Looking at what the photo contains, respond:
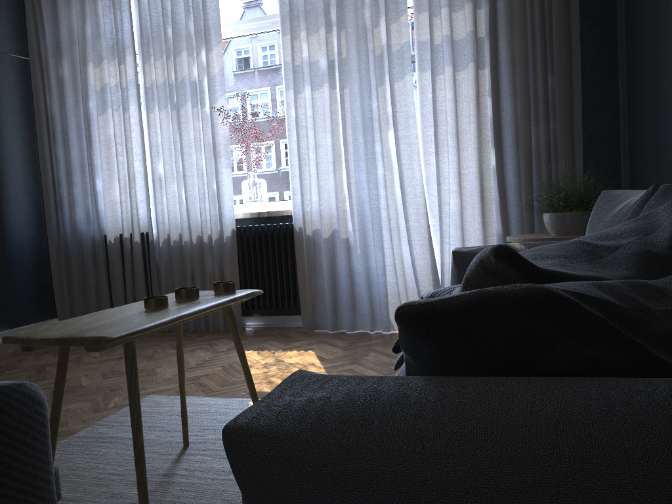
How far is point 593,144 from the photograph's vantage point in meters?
3.51

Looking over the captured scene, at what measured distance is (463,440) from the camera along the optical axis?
472 mm

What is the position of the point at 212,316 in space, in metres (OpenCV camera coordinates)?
(-0.88, 0.39, 4.15)

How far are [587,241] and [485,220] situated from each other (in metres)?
2.59

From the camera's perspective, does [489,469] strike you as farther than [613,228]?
No

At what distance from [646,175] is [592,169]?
0.68m

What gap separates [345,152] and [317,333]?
3.94ft

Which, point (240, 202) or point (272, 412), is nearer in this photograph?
point (272, 412)

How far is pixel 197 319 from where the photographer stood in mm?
4224

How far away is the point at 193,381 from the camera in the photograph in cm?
287

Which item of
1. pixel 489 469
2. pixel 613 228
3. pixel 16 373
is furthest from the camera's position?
pixel 16 373

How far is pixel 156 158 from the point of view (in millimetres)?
4155

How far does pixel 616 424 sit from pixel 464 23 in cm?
344

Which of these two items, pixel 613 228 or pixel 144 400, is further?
pixel 144 400

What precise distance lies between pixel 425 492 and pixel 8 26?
521cm

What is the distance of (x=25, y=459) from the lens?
76cm

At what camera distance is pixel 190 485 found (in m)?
1.71

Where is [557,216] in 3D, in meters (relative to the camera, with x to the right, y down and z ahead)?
(1.01, -0.20, 2.65)

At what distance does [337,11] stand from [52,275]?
2915 millimetres

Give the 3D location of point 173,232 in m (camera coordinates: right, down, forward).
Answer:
(-1.17, -0.21, 4.18)

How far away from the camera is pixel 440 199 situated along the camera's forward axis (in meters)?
3.59

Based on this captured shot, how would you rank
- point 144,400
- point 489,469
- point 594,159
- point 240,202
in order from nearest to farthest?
1. point 489,469
2. point 144,400
3. point 594,159
4. point 240,202

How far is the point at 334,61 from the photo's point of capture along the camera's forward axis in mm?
3715
